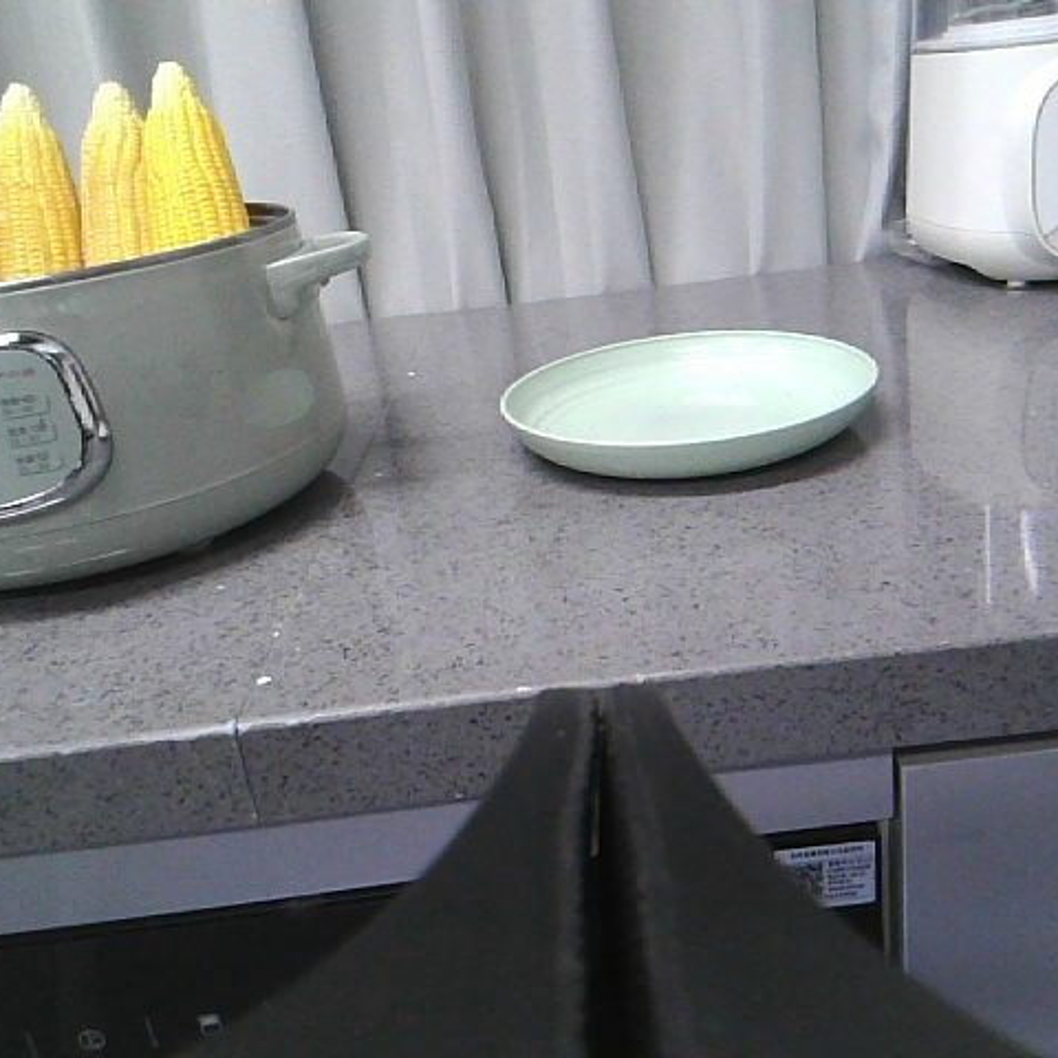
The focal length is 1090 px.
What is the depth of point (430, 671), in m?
0.389
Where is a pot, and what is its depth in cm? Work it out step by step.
Position in the image: (104, 417)
Edges: (94, 267), (168, 551)
Size in pixels = √((168 − 94)² + (551 − 267)²) = 293 px
True size ≈ 12.3 cm
Depth = focal length × true size / size in pixels = 1090 × 12.3 / 293 = 45.8 cm
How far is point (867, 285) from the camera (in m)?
0.878
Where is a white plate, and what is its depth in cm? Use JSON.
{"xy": [706, 402], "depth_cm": 61.5}
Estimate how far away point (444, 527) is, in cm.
50.8
